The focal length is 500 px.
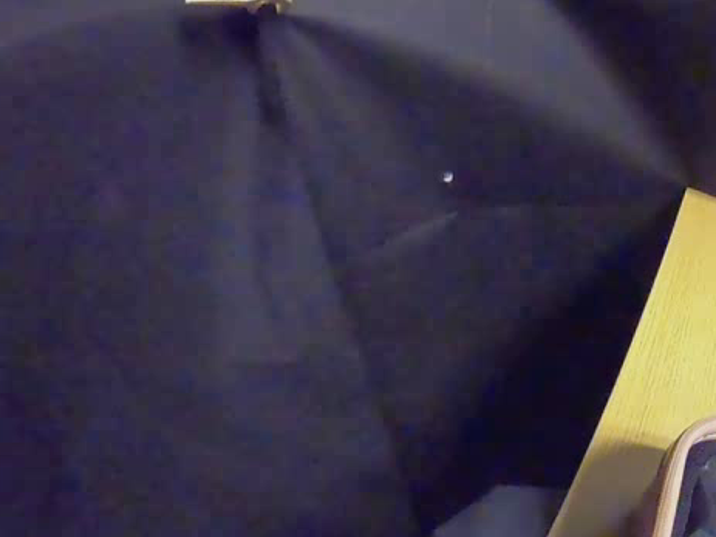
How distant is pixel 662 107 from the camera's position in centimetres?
43.9

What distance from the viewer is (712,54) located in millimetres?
362

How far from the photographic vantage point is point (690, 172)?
1.542ft

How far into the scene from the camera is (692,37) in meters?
0.364

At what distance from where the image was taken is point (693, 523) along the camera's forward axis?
0.441 ft

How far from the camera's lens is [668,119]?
44.6 cm

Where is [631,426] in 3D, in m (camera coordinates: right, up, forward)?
(0.150, -0.096, 0.233)

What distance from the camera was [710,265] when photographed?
363mm

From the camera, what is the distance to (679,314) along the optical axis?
30.9cm

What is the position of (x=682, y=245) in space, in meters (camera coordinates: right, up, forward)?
(0.289, 0.040, 0.393)

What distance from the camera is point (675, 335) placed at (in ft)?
0.957
